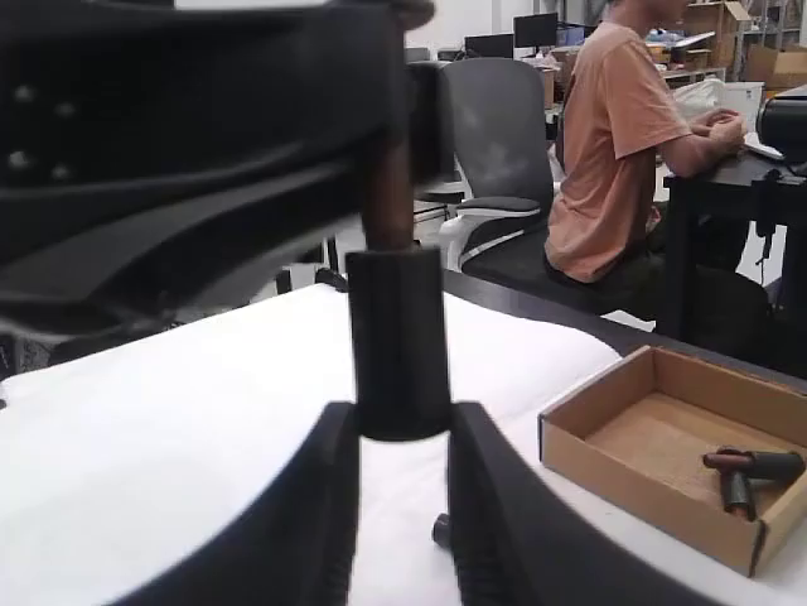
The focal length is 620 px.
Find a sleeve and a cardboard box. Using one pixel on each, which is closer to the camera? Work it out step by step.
Sleeve: at (646, 120), depth ≈ 130.9 cm
Cardboard box: at (777, 68), depth ≈ 497.7 cm
Compare the depths: 130.9 < 497.7
Closer to the camera: sleeve
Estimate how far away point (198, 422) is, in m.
0.542
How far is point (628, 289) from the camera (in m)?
1.510
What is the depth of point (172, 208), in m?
0.104
